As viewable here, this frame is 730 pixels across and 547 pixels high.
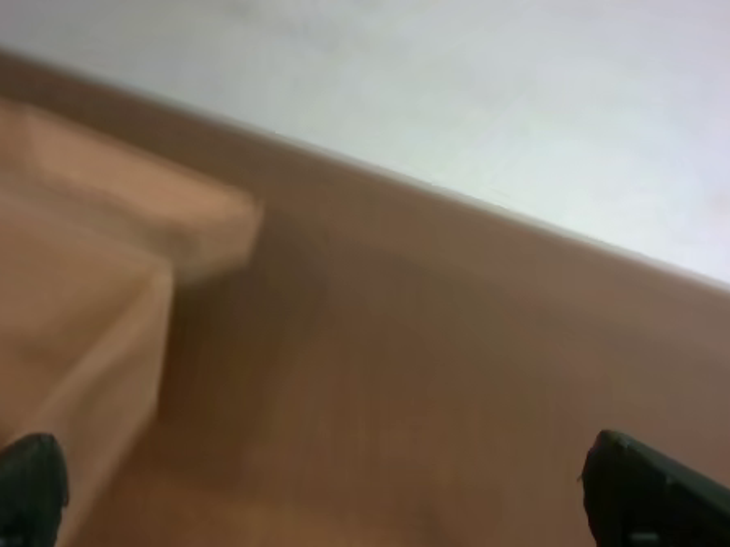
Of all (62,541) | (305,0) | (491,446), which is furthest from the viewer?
(305,0)

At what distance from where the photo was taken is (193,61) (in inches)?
22.31

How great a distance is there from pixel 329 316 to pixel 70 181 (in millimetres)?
214

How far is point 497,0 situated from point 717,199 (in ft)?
1.099

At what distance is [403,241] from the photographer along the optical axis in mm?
518

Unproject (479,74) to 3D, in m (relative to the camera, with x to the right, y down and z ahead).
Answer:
(0.117, -0.205, 0.550)

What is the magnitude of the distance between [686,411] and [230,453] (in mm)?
381

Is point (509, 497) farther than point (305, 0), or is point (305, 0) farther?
point (305, 0)

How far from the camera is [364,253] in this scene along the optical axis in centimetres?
48.2

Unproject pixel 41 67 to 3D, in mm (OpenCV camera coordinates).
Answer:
(-361, -231, 564)

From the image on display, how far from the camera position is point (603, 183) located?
609 millimetres

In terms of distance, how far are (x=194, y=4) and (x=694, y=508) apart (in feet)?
1.958

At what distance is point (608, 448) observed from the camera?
91 mm

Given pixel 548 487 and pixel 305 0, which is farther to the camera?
pixel 305 0

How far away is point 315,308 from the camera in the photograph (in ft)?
1.328

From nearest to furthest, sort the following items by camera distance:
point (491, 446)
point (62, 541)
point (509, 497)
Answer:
point (62, 541) < point (509, 497) < point (491, 446)

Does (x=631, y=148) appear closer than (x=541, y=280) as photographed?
No

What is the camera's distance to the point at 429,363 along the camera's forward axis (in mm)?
399

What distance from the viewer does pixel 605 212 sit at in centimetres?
63.1

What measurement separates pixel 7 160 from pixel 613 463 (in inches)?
16.12

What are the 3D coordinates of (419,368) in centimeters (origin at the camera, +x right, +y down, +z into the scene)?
(3.9, 7.0, 39.1)

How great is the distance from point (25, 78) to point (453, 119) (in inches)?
18.14

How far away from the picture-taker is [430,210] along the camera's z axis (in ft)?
1.925
